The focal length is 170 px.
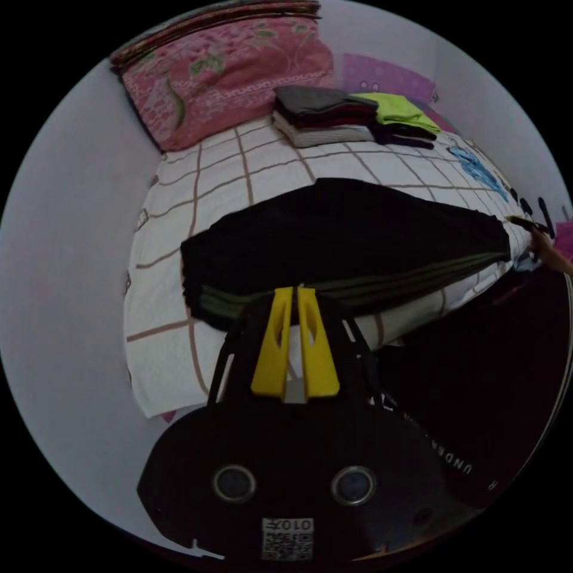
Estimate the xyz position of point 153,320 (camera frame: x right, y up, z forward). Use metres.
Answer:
(-0.352, -0.071, 0.349)

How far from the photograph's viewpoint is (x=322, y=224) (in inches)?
13.95

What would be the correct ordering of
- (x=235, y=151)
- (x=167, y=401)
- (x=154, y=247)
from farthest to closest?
1. (x=235, y=151)
2. (x=154, y=247)
3. (x=167, y=401)

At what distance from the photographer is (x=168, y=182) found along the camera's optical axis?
0.547m

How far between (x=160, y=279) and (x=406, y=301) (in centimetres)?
61.7

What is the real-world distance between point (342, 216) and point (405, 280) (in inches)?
7.99

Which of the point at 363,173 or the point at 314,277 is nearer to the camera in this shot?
the point at 314,277

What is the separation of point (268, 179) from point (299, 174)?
102 mm

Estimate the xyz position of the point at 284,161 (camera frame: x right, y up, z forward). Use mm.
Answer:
(-16, 474, 496)

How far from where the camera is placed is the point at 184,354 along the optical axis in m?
0.345

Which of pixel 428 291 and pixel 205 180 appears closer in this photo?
pixel 428 291

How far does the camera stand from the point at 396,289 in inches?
12.25

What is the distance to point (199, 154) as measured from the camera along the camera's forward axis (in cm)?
60.0

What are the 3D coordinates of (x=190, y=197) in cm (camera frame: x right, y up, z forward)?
(-36.6, 35.4, 49.8)

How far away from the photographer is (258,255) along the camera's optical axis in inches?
13.13

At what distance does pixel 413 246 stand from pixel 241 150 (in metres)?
0.769

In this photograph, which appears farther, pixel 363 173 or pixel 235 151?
pixel 235 151

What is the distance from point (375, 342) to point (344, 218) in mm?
289

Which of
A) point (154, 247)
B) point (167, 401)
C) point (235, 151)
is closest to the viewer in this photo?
point (167, 401)

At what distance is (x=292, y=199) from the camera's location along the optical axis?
0.385 m

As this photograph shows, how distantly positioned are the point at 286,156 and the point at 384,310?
0.615 meters

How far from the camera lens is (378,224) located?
1.131 ft

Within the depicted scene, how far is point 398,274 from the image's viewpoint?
0.315 m
